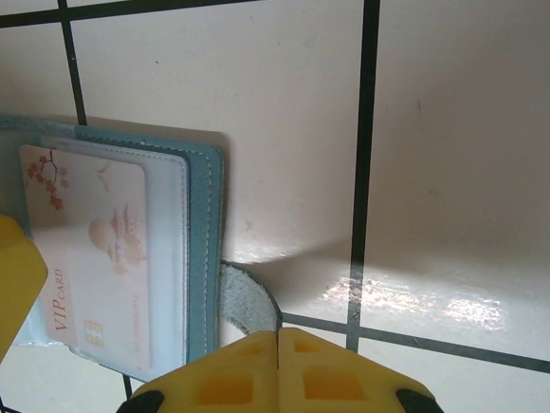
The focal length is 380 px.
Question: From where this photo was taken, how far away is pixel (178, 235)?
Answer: Looks like 0.127 metres.

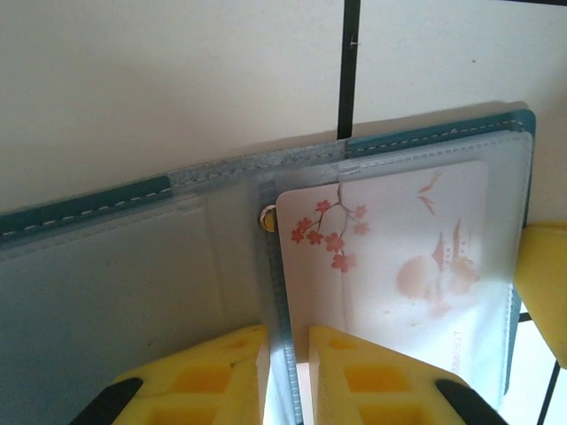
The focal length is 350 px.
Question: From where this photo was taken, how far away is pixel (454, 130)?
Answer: Looks like 0.093 metres.

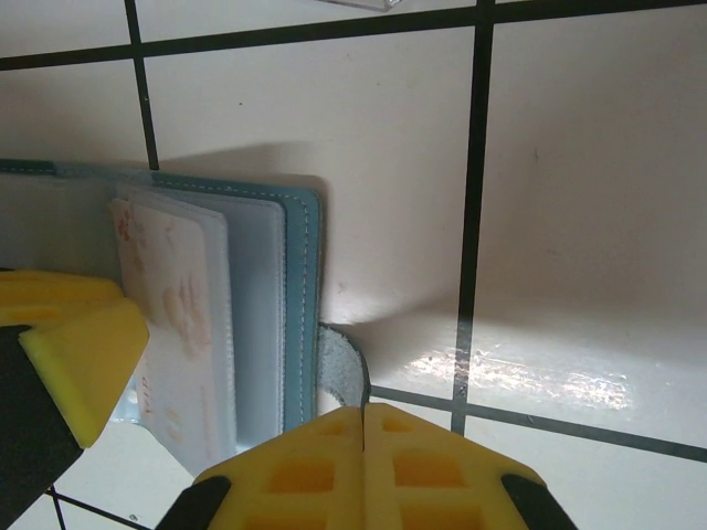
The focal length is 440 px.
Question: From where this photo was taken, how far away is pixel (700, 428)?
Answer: Looks like 0.103 metres.

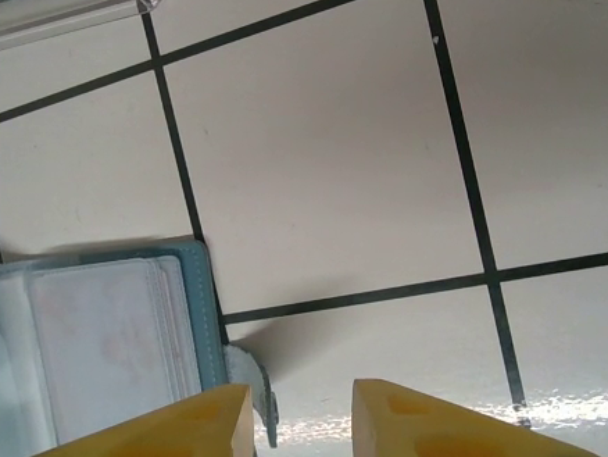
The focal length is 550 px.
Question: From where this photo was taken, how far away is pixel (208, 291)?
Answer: Looks like 0.205 metres.

